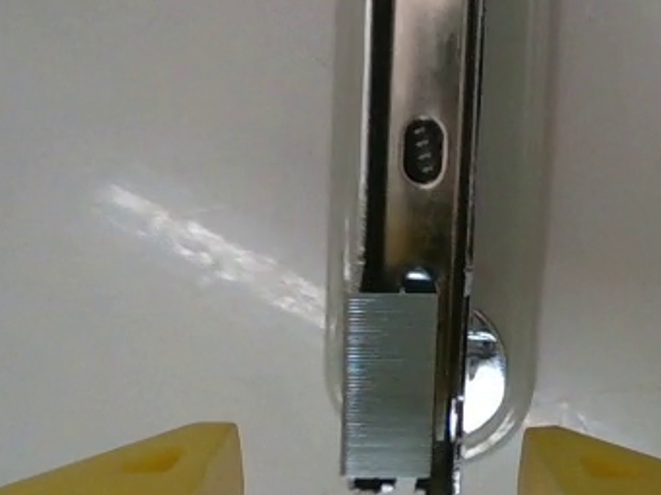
Measured along the approach axis, the fingertips are short of the staples located at 390,383 by 11 mm.
